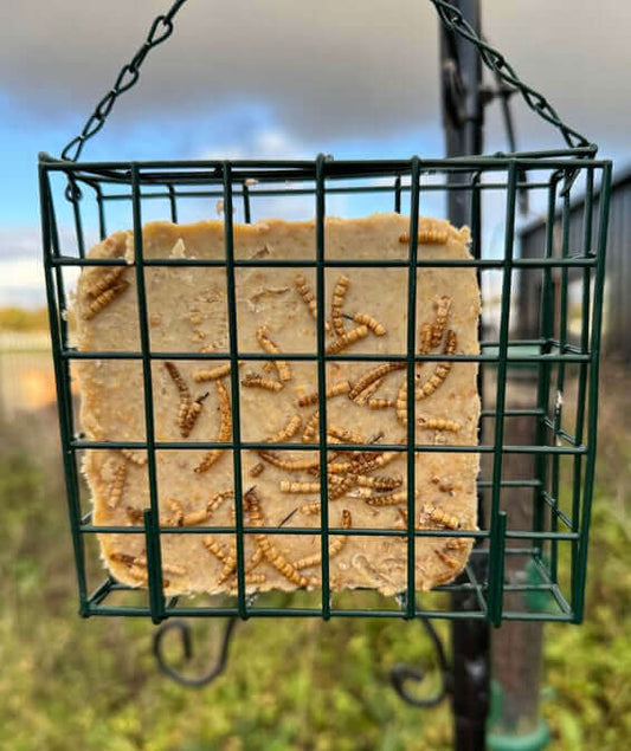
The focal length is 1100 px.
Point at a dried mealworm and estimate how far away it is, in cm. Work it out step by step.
Pixel: (271, 548)
Edges: (246, 493), (301, 587)
Size in pixels = √((301 - 246)² + (587 - 493)²) = 109 px
True size ≈ 3.0 cm
Depth = focal length × true size / size in pixels = 1100 × 3.0 / 109 = 30.3 cm
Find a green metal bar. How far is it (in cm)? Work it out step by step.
Pixel: (330, 265)
Edges: (56, 260), (596, 265)
Size in pixels = √((596 - 56)² + (265 - 260)²) = 540 px
True size ≈ 14.0 cm
Depth = focal length × true size / size in pixels = 1100 × 14.0 / 540 = 28.5 cm
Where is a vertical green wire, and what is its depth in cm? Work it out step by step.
Pixel: (322, 384)
Edges: (319, 154), (326, 619)
Size in pixels = √((326 - 319)² + (619 - 154)²) = 465 px
True size ≈ 11.9 cm
Depth = focal length × true size / size in pixels = 1100 × 11.9 / 465 = 28.2 cm
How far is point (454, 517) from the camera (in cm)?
30.5
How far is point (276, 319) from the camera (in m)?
0.30
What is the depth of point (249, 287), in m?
0.30
